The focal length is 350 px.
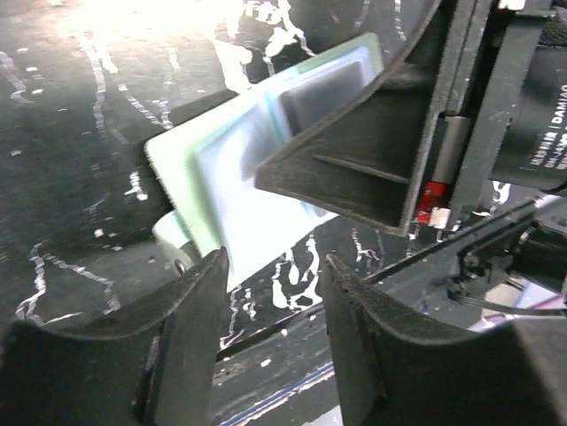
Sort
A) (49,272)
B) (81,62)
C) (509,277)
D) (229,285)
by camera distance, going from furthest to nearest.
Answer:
(509,277) > (229,285) > (49,272) > (81,62)

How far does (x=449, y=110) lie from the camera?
0.412 ft

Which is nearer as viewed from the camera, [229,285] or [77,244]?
[77,244]

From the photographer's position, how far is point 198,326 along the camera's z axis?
0.307 feet

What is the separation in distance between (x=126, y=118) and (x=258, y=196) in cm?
8.4

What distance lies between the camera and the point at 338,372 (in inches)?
3.89

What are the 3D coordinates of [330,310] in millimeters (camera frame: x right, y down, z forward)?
(17, 31, 113)

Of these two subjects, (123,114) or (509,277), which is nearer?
(123,114)

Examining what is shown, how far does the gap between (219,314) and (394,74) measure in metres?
0.111

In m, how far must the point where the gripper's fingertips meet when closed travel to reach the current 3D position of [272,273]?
0.100

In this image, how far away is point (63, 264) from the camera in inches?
7.13

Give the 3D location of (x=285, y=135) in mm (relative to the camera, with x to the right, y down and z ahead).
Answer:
(5, -48, 208)

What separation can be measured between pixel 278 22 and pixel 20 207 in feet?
0.534

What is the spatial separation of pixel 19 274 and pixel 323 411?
0.280 m

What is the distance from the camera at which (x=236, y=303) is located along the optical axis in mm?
241

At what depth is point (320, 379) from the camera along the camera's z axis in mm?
308

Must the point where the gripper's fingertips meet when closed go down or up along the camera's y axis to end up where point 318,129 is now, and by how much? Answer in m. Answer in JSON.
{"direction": "up", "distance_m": 0.058}

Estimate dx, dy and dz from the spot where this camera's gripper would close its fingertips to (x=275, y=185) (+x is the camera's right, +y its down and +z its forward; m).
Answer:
(0.001, -0.034, 0.027)

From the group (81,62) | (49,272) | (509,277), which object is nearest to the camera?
(81,62)

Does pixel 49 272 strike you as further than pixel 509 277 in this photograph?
No

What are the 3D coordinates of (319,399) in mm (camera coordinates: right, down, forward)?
(39, 169, 317)

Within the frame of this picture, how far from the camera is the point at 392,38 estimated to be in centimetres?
22.8

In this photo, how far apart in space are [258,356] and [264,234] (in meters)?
0.107

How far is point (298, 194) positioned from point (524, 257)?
1.054 ft

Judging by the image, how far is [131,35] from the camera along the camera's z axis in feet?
0.532

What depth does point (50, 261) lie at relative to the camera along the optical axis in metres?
0.178

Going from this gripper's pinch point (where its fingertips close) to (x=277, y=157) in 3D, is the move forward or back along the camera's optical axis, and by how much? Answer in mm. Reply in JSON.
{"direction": "forward", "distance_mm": 21}
